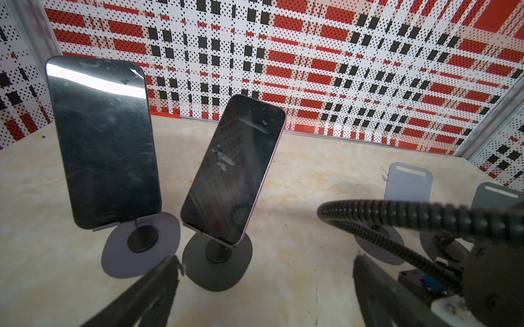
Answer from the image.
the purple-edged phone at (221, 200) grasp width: 7 centimeters.
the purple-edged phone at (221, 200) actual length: 14 centimeters.
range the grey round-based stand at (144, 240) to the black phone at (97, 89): 17 centimeters.
